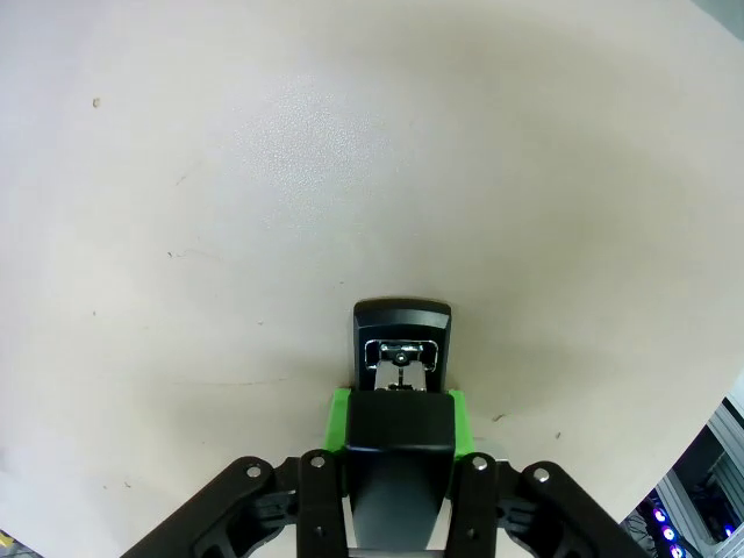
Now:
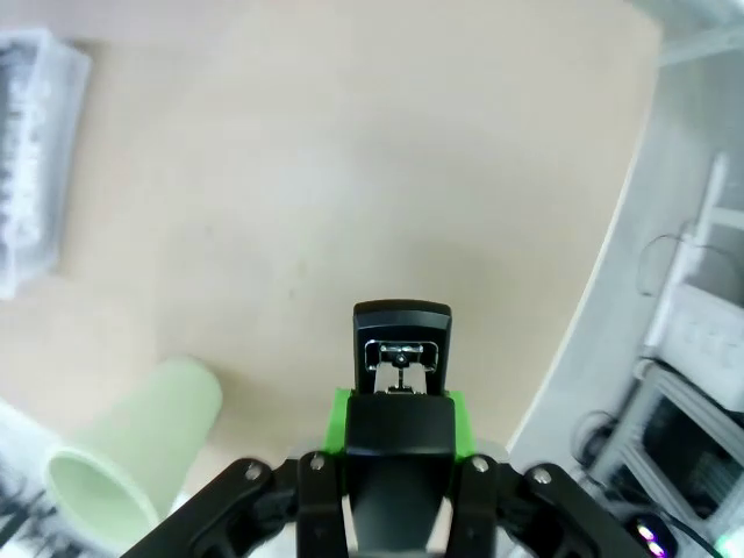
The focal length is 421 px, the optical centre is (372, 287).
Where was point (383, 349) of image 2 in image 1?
moved
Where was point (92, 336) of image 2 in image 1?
[56, 522]
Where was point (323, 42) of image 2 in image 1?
[189, 270]
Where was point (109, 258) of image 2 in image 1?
[41, 477]
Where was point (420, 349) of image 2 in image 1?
moved
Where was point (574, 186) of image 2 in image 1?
[632, 450]
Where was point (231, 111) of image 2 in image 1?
[93, 370]
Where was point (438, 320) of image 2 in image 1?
moved
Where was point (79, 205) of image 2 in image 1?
out of view
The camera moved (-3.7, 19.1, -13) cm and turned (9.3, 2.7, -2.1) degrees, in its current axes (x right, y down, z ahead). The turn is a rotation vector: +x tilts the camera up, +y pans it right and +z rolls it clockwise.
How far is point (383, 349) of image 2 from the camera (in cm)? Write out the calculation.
Same point in image 1: it moved, so can't triangulate
Estimated depth: about 13.0 cm
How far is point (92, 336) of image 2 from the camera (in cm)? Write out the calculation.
Same point in image 1: (56, 522)
Lens distortion: too large to triangulate
Estimated depth: about 33.4 cm
